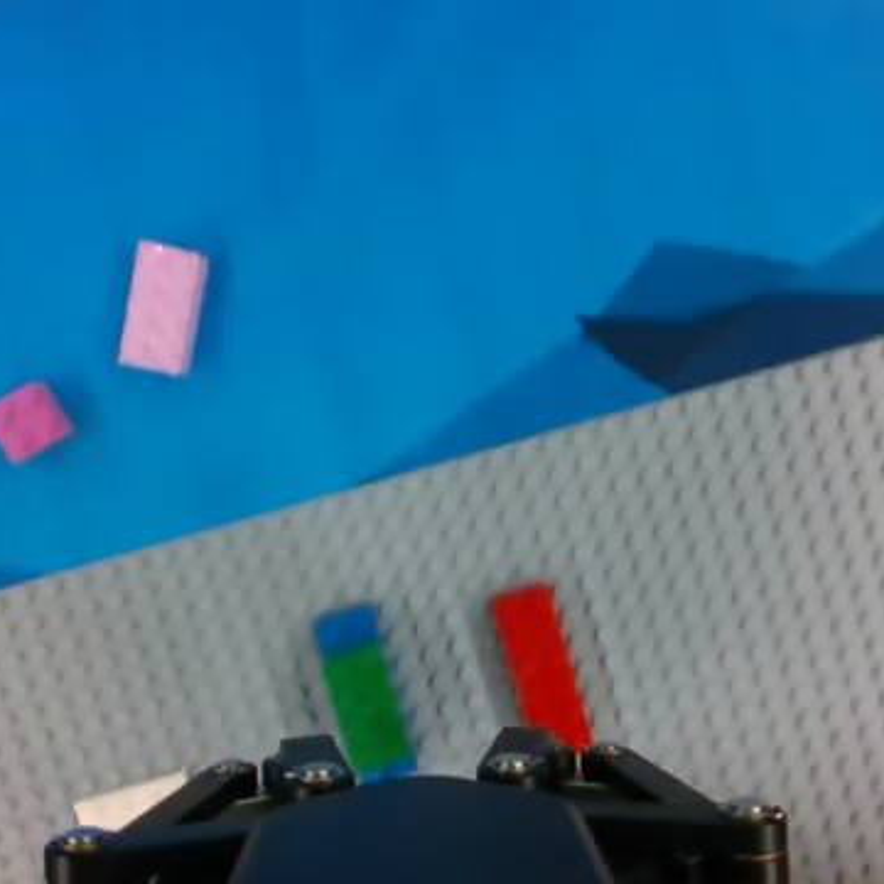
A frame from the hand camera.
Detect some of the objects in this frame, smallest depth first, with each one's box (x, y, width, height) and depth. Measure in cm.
light pink lego brick: [118, 241, 91, 135]; 29.1 cm
green lego brick: [324, 646, 89, 128]; 29.8 cm
blue lego brick: [312, 604, 69, 54]; 30.4 cm
red lego brick: [491, 584, 101, 165]; 30.4 cm
white lego brick: [74, 771, 115, 61]; 31.6 cm

